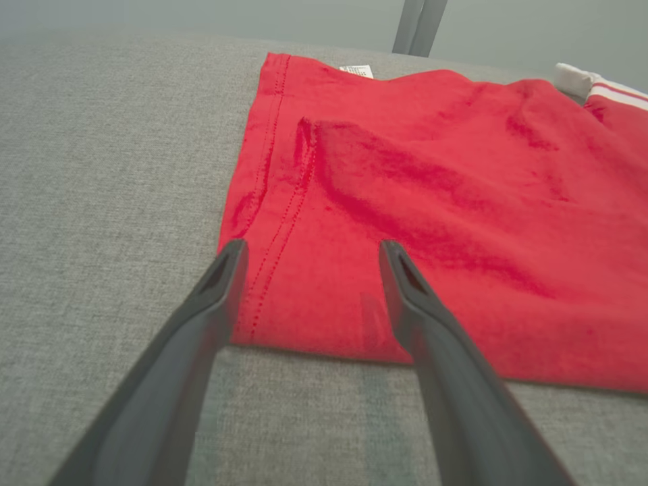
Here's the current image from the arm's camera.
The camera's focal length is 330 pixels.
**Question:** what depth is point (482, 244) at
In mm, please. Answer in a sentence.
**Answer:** That's 146 mm.

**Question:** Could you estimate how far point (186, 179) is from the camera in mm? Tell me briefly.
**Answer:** Approximately 161 mm.

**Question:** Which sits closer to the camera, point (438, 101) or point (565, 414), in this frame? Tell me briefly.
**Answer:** Point (565, 414).

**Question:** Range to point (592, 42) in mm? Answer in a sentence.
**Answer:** It's 589 mm away.

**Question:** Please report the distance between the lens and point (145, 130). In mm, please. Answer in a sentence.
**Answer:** I'd estimate 183 mm.

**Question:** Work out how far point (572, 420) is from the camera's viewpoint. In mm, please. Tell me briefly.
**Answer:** About 118 mm from the camera.

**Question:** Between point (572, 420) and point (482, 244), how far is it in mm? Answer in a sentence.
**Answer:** They're about 70 mm apart.

